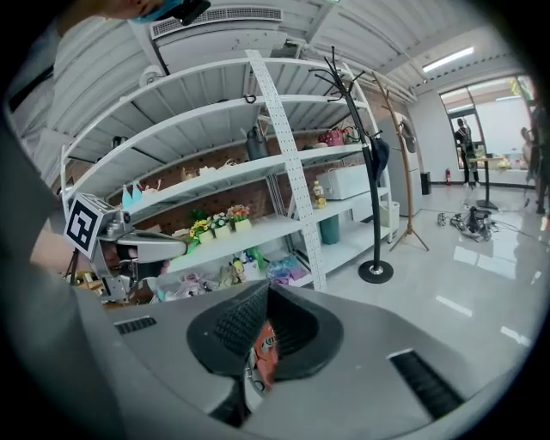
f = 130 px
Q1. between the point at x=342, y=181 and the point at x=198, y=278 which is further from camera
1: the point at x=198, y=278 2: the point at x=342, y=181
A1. 1

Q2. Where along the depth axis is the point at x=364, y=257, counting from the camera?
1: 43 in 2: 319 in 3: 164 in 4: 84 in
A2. 1

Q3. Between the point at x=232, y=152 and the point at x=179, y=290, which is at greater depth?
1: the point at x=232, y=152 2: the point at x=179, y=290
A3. 1

